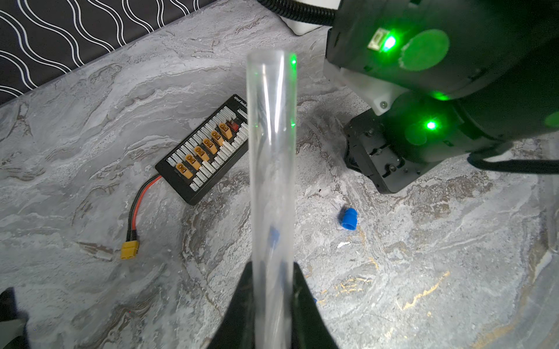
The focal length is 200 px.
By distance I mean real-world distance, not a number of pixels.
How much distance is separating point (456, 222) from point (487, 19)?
0.768 ft

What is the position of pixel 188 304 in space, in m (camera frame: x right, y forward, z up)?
(-0.091, 0.203, -0.136)

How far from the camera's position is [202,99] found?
303 mm

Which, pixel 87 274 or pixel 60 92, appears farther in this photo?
pixel 60 92

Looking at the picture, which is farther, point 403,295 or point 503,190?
point 503,190

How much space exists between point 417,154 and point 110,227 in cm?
32.6

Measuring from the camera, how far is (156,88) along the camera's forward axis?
31.3cm

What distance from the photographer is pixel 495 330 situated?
193mm

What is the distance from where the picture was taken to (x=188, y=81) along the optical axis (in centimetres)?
31.8

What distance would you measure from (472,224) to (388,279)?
0.123 meters

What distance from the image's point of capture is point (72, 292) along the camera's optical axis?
0.208 m

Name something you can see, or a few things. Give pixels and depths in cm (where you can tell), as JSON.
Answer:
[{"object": "black board", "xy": [208, 150], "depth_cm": 25.2}, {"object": "clear held tube", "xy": [272, 166]}]

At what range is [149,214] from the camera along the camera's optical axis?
0.781 ft

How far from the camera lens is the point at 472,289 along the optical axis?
206 mm

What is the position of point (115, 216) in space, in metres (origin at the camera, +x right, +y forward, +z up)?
(-0.195, 0.237, -0.059)

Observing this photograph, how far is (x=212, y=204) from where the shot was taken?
0.242 metres

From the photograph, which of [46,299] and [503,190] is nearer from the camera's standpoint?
[46,299]

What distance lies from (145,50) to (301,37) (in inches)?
11.02
